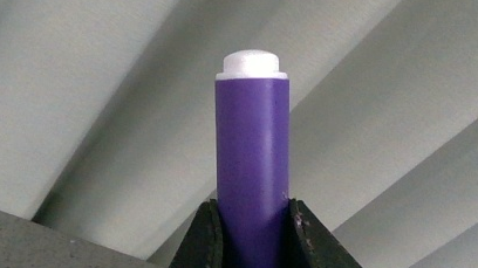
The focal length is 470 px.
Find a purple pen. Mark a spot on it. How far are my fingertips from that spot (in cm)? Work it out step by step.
Where the fingertips would meet: pixel (244, 220), depth ≈ 10.2 cm
Purple pen: pixel (252, 90), depth ≈ 8.9 cm
Ahead = object depth − fingertip depth = 8.9 − 10.2 = -1.3 cm
Right of the fingertips ≈ 0.0 cm
Down from the fingertips ≈ -2.7 cm
Distance = √(ahead² + right² + down²) = √((-1.3)² + 0.0² + (-2.7)²) = 3.0 cm
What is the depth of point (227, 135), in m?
0.091
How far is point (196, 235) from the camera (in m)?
0.085
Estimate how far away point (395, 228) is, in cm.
52.0
